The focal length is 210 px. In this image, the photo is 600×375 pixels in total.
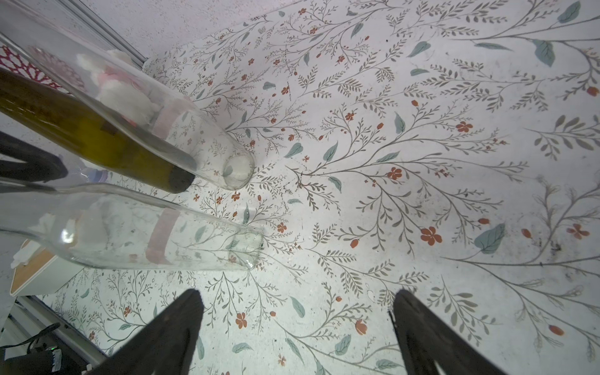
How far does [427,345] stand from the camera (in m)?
0.073

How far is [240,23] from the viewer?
1.821 ft

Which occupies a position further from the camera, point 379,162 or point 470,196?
point 379,162

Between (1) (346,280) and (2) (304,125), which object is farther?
(2) (304,125)

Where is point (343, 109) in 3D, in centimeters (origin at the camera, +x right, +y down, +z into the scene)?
(7.2, -10.7, 32.9)

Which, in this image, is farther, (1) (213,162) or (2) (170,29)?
(2) (170,29)

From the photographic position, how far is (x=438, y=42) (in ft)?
0.987

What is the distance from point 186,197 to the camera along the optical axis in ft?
1.356

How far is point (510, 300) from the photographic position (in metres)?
0.188

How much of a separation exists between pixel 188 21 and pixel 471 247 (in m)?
0.810

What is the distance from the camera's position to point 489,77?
258 mm

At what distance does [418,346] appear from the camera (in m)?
0.080

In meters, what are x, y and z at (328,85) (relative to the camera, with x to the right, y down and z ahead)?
(0.053, -0.156, 0.358)

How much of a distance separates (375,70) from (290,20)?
0.260 metres

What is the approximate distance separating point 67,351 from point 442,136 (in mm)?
696

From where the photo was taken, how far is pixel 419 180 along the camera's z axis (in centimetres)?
25.1

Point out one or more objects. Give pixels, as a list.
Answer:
- label (160, 237)
- bottle (201, 234)

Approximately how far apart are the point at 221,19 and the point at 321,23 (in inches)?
13.30
